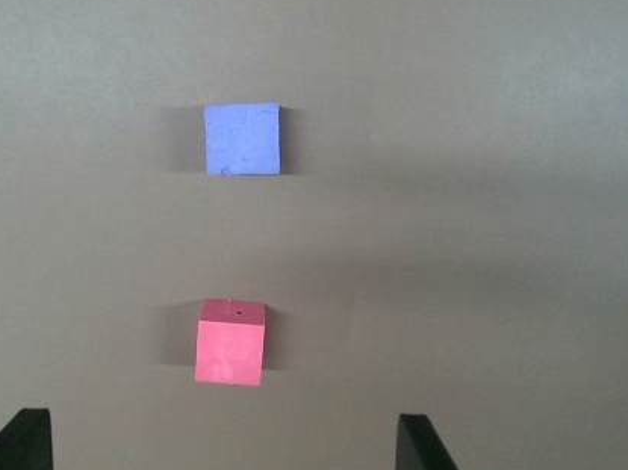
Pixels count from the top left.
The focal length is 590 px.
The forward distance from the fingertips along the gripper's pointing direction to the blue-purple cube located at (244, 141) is 13.3 inches.
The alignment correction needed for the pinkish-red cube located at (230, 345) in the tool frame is 0.7 inches left and 3.0 inches down.
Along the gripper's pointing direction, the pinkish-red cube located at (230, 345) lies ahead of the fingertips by 14.1 inches.
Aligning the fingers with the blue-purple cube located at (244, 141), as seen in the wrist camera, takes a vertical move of 4.1 inches up.
